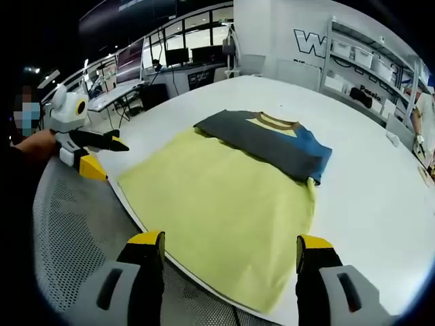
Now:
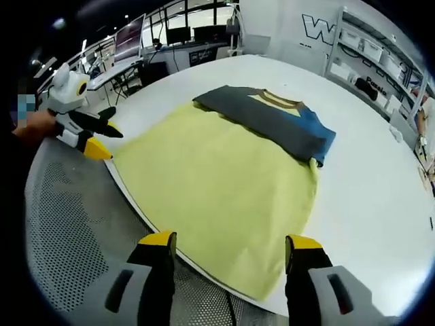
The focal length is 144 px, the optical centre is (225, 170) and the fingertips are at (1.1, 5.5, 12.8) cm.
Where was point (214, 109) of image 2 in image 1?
[214, 134]
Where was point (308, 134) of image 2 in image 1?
[304, 154]
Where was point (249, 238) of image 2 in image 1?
[251, 256]
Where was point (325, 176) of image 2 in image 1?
[323, 193]
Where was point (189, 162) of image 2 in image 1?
[192, 188]
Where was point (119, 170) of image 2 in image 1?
[126, 193]
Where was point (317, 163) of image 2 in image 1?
[314, 182]
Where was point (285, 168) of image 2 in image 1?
[284, 189]
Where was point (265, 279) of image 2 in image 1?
[268, 295]
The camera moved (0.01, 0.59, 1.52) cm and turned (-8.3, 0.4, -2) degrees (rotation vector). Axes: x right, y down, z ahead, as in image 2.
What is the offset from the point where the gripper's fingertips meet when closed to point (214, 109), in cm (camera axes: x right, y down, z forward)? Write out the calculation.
Same point in image 1: (214, 134)
Lens distortion: small
Without the rotation = (214, 134) rotated by (8.3, -0.4, 2) degrees = (214, 110)
Parallax in y = 110 − 109 = 1 px, too small to triangulate
Depth ≈ 30.7 cm
Right of the camera ≈ -2.6 cm
Down from the camera ≈ -14.1 cm
From the fingertips = (right, down, depth) − fingertips = (-2.6, -14.1, 30.7) − (1.1, 5.5, 12.8) = (-3.7, -19.6, 17.9) cm
Between the fingers? no
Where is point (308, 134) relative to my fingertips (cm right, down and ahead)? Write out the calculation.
Same point in image 1: (304, 154)
Lens distortion: too large to triangulate
Depth ≈ 26.0 cm
Right of the camera ≈ 17.4 cm
Down from the camera ≈ -7.5 cm
From the fingertips = (right, down, depth) − fingertips = (17.4, -7.5, 26.0) − (1.1, 5.5, 12.8) = (16.3, -13.0, 13.2) cm
Between the fingers? no
